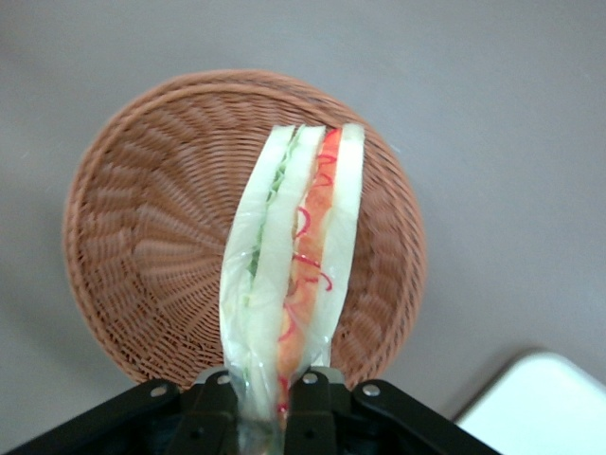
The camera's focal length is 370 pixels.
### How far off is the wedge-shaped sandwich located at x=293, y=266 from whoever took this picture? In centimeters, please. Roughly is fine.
13 cm

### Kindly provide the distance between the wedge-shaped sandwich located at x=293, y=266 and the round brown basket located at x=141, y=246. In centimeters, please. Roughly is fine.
26 cm

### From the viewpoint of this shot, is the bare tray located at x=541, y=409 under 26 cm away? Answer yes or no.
no

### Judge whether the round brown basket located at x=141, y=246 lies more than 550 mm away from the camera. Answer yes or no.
no

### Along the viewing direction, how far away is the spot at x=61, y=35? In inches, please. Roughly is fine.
13 in

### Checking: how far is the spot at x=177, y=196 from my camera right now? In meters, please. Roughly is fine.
0.33 m

